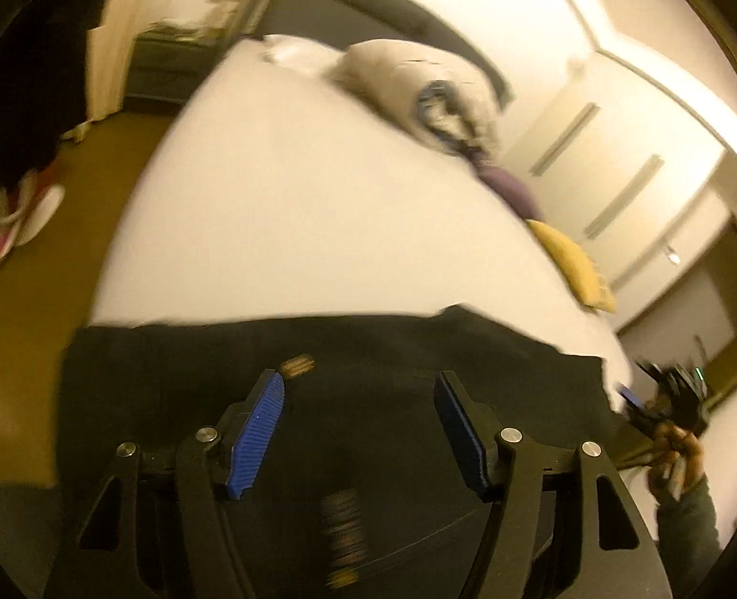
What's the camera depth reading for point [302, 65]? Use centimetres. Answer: 94.8 cm
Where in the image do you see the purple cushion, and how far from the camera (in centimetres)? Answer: [508, 186], 108.6 cm
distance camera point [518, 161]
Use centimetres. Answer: 237.0 cm
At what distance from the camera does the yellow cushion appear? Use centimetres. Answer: 89.5 cm
